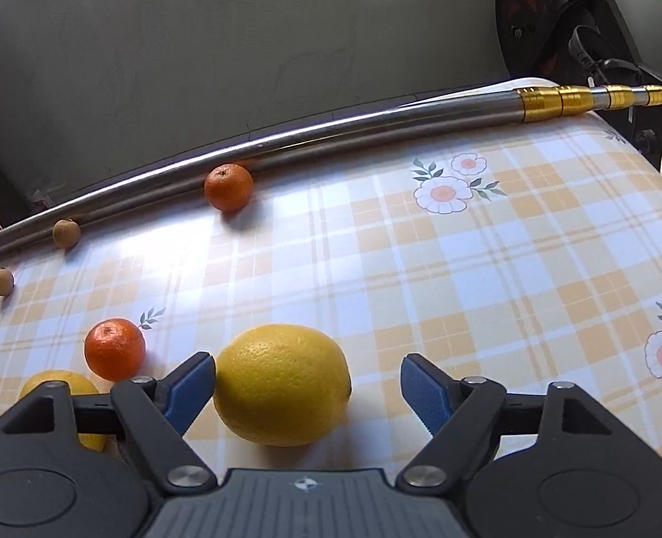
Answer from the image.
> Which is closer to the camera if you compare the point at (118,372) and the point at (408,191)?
point at (118,372)
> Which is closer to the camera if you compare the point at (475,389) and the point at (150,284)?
point at (475,389)
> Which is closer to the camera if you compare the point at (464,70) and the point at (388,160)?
point at (388,160)
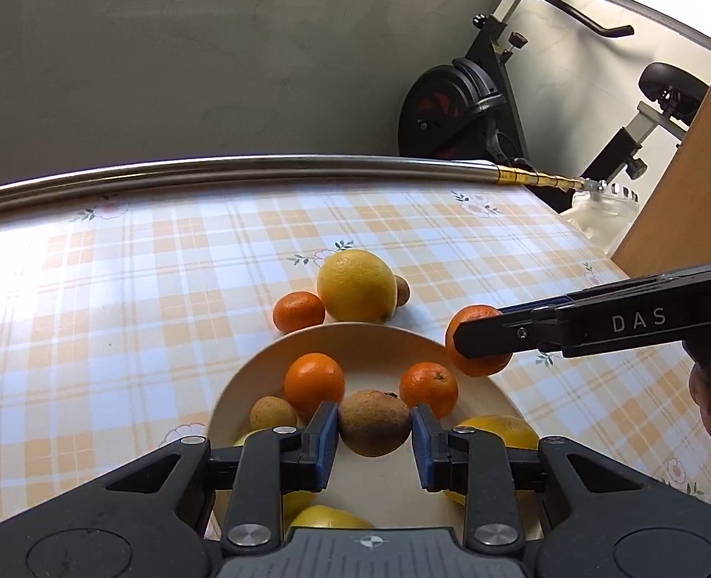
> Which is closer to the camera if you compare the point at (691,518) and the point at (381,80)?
point at (691,518)
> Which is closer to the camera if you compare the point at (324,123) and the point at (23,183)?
point at (23,183)
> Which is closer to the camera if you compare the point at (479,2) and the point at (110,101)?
point at (110,101)
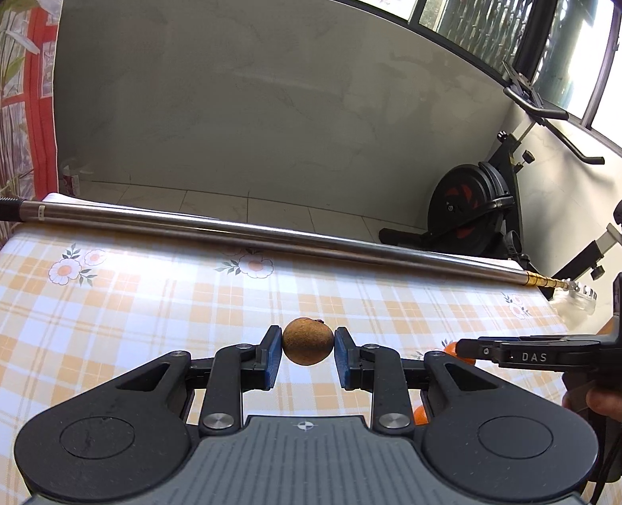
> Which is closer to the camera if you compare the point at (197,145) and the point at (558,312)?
point at (558,312)
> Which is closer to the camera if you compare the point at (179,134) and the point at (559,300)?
point at (559,300)
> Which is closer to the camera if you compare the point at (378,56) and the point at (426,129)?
point at (378,56)
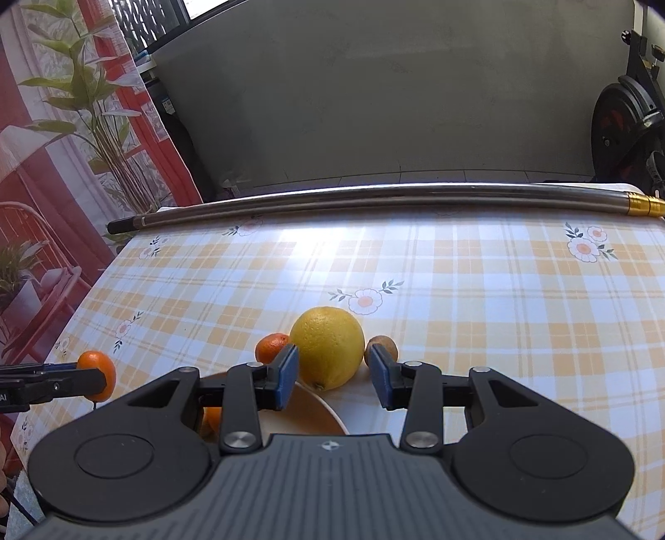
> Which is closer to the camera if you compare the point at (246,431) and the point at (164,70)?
point at (246,431)
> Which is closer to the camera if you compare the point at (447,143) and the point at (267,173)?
point at (447,143)
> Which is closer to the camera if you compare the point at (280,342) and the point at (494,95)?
point at (280,342)
